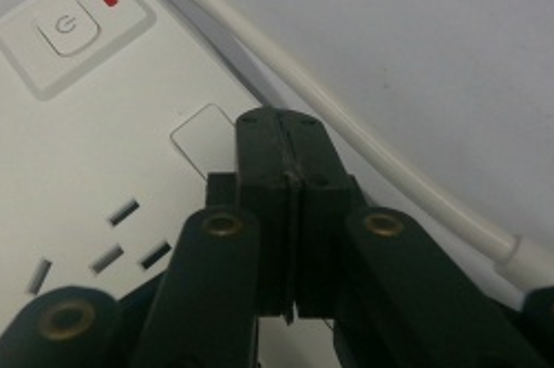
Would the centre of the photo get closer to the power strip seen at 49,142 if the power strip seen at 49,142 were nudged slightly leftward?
no
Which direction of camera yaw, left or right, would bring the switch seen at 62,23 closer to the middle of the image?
left
